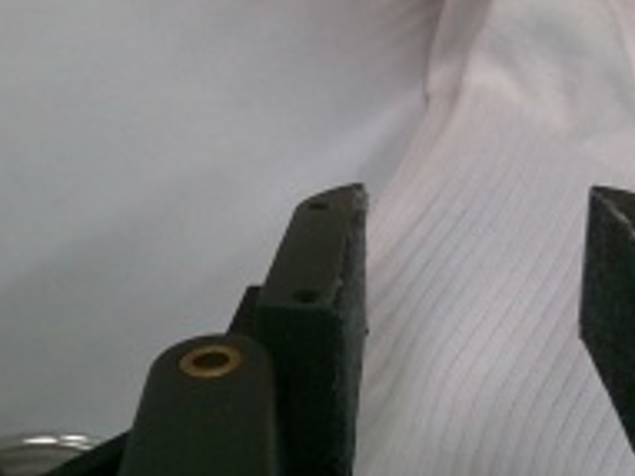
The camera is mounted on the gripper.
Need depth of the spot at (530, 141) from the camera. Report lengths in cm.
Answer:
15.7 cm
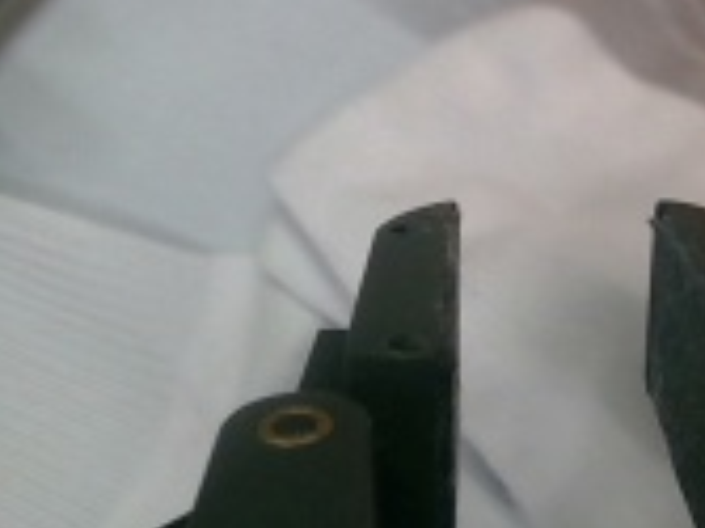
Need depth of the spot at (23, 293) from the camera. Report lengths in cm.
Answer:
21.0 cm
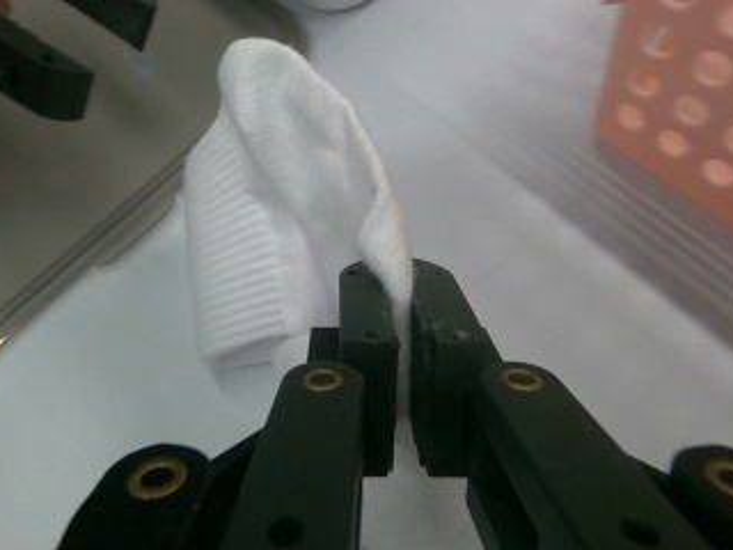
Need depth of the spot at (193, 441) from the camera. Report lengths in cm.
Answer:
16.9 cm
